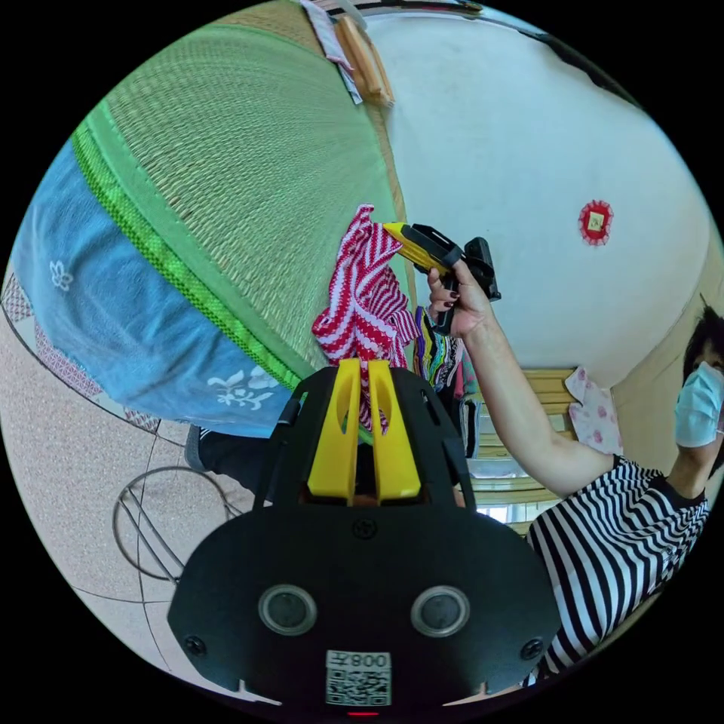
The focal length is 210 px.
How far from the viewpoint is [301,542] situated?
4.3 cm

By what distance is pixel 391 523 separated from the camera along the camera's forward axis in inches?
1.90

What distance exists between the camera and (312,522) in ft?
0.158

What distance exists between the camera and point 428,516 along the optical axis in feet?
0.162

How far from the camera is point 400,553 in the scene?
41mm

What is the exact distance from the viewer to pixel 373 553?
42 mm

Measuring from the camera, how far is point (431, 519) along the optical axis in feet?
0.159

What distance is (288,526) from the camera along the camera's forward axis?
1.81 inches
